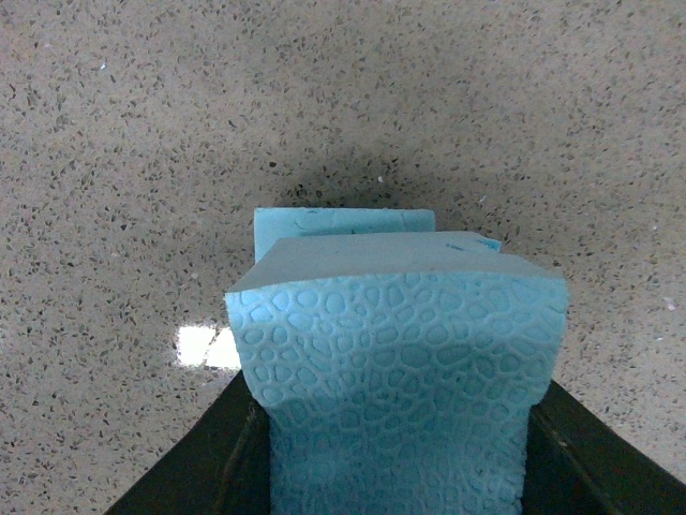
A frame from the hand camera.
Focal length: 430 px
If you stretched a string from the point at (176, 427) straight to the point at (199, 65), how long would it be?
Answer:
About 16.4 cm
Okay, how far behind the point at (453, 346) does the point at (358, 69) sit?
Answer:
About 12.0 cm
depth of the point at (474, 78)
Answer:
About 19.7 cm
